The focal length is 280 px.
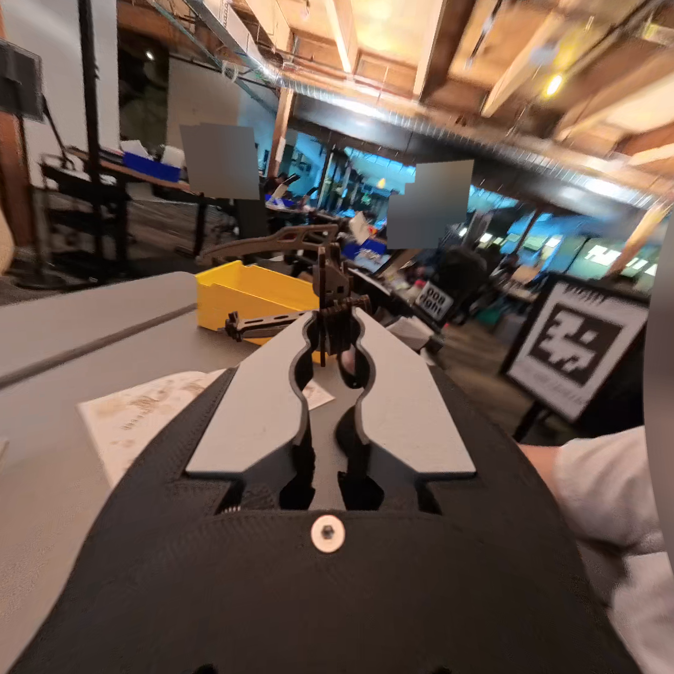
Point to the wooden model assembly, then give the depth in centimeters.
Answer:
(330, 288), 14.1 centimeters

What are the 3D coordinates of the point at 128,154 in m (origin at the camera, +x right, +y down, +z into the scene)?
(-1.393, -1.217, 1.891)

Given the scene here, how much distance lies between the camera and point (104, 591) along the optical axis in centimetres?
4.7

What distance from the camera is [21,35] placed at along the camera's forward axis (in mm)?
3176

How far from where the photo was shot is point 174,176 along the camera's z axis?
2.040m

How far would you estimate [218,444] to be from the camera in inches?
2.76

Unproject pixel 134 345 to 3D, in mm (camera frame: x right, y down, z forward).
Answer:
(-321, 13, 450)

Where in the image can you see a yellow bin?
(251,291)

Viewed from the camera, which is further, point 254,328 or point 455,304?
point 455,304

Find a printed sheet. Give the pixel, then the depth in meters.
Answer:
[146,408], 0.338 meters

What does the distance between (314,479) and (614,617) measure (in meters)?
0.319

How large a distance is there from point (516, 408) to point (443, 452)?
2859 millimetres

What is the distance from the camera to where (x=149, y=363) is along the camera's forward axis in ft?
1.376

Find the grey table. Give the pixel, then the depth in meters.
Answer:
[91, 328], 0.453 meters

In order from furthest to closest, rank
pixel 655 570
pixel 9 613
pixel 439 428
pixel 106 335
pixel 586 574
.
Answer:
pixel 106 335
pixel 655 570
pixel 9 613
pixel 439 428
pixel 586 574

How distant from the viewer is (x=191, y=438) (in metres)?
0.072

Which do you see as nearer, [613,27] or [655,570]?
[655,570]

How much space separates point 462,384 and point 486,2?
422.6cm

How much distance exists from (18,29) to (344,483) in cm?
576.3

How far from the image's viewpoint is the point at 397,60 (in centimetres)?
464.6

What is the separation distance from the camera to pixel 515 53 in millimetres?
3761

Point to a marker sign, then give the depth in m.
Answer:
(572, 350), 0.656 m
